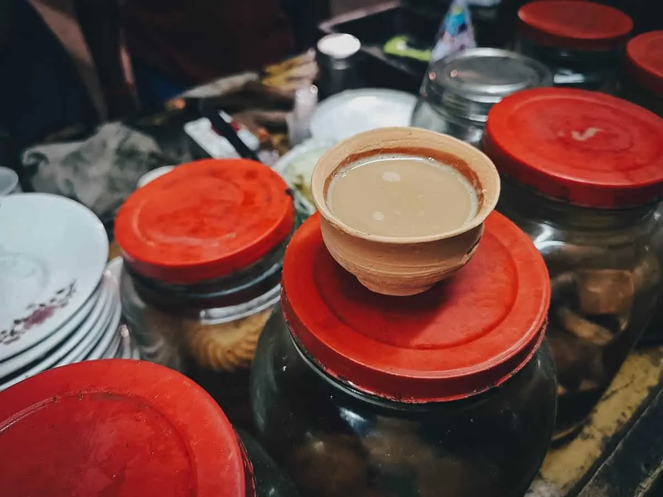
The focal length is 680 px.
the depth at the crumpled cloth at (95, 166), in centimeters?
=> 57.2 centimeters
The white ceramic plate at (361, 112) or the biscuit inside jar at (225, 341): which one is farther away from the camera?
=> the white ceramic plate
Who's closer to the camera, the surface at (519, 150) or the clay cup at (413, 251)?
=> the clay cup at (413, 251)
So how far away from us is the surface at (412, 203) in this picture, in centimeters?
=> 29.9 centimeters
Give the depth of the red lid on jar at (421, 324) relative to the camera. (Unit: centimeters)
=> 29.5 centimeters
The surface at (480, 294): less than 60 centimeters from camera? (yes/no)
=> yes
